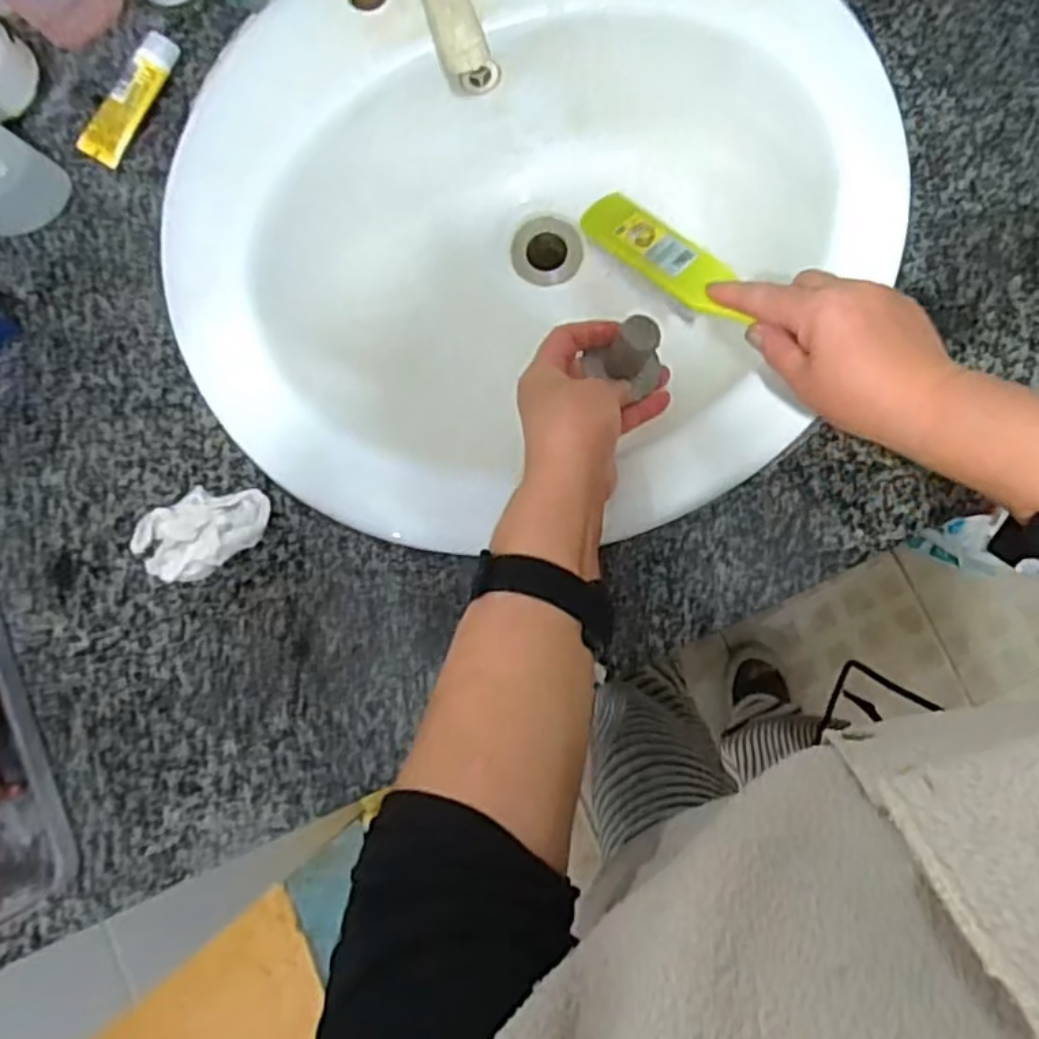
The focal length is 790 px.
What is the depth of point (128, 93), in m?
0.532
